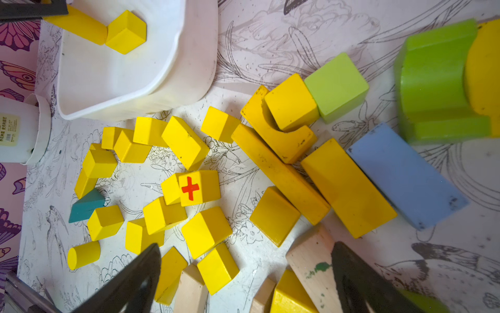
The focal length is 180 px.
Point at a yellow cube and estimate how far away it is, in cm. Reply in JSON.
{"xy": [127, 27], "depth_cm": 24.2}
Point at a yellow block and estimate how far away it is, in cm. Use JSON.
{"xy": [363, 210], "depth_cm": 11.8}
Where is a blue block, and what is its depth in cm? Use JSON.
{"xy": [424, 197], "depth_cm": 10.5}
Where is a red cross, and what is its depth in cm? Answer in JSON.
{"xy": [190, 188], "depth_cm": 17.0}
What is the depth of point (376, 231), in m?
0.126
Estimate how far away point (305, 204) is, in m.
0.121
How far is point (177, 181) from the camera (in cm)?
18.5
